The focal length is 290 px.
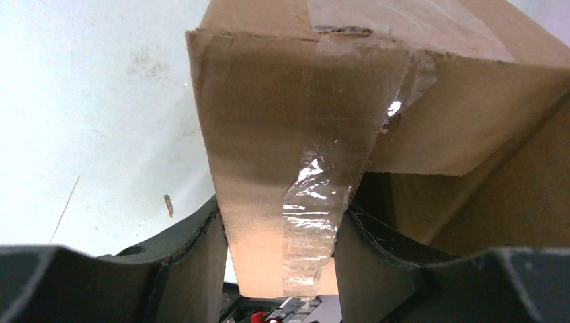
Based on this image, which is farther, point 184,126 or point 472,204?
point 184,126

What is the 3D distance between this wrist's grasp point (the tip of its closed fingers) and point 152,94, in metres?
0.123

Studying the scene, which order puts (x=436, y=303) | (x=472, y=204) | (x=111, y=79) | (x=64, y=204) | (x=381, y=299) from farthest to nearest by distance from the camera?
(x=64, y=204) > (x=111, y=79) > (x=472, y=204) > (x=381, y=299) > (x=436, y=303)

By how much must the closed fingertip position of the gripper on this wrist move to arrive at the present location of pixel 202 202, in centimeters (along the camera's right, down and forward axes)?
(-8.4, 2.3, 14.4)

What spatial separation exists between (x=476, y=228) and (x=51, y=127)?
230 millimetres

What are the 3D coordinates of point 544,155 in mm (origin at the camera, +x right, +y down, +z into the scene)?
(75, -2, 84)

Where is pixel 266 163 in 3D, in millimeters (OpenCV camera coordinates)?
(-6, 0, 90)

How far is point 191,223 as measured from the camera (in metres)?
0.099

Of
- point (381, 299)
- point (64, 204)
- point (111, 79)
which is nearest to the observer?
point (381, 299)

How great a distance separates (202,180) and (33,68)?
0.493 feet

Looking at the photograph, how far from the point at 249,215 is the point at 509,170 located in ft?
0.299

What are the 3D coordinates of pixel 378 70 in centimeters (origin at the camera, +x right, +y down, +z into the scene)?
(2.2, -2.2, 7.0)

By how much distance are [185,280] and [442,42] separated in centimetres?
9.1

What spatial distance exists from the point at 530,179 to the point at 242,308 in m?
0.492

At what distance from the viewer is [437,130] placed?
3.43 inches

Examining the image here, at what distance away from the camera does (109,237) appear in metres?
0.250

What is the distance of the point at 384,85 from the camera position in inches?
2.86

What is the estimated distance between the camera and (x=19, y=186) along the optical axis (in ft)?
0.603

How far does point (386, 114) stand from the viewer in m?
0.080

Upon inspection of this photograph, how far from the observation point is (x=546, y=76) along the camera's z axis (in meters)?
0.074

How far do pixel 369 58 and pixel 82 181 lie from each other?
220mm

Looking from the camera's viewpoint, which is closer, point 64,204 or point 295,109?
point 295,109

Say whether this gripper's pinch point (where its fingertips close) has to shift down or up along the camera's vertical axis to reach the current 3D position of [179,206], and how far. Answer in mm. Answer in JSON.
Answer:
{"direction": "down", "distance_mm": 25}

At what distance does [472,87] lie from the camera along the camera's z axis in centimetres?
7.6

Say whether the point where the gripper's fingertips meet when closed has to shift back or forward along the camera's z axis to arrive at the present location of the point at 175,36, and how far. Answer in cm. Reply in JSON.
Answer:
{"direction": "forward", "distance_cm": 3.7}

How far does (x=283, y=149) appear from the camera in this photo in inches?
3.40

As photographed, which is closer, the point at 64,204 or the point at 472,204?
the point at 472,204
